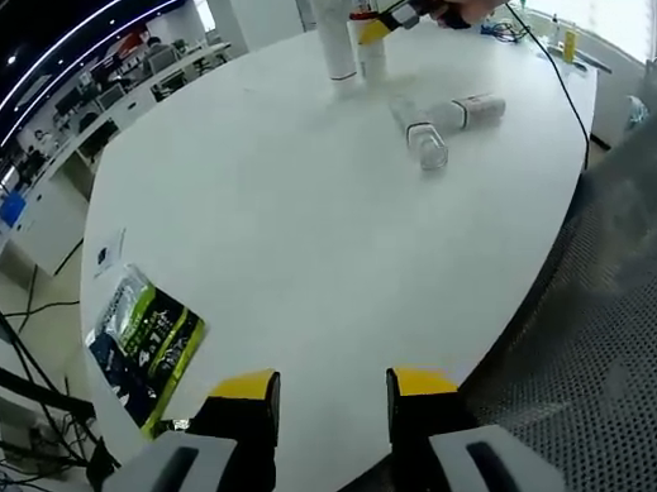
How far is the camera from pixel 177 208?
285mm

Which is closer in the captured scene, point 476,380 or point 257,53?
point 476,380

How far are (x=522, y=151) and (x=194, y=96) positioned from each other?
0.780 metres

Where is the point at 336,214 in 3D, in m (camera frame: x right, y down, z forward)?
(0.006, -0.026, 0.222)

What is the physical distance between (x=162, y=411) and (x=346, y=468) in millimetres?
142

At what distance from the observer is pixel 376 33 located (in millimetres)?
287

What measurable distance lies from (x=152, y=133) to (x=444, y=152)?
65.3 centimetres

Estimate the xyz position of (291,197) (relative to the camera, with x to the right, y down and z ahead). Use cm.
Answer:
(-3.4, -4.5, 24.6)

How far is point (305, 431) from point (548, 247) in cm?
22.0

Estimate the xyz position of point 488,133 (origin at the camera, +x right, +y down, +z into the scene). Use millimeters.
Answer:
(187, -133, 253)

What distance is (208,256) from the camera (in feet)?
0.744

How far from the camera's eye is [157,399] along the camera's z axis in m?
0.152

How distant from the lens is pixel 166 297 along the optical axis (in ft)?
0.676

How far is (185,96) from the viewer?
0.652 meters

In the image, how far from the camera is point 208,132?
15.72 inches

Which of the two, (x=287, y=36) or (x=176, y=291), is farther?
(x=287, y=36)

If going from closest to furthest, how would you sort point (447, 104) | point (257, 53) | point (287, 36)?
point (447, 104), point (257, 53), point (287, 36)

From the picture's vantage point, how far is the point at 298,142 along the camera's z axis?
0.999 feet

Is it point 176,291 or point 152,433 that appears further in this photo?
point 176,291

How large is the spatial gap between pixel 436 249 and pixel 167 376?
227 mm

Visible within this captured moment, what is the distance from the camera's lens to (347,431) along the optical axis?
126 mm

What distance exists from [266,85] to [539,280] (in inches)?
22.34

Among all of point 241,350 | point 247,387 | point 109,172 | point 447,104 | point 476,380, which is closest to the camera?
point 247,387
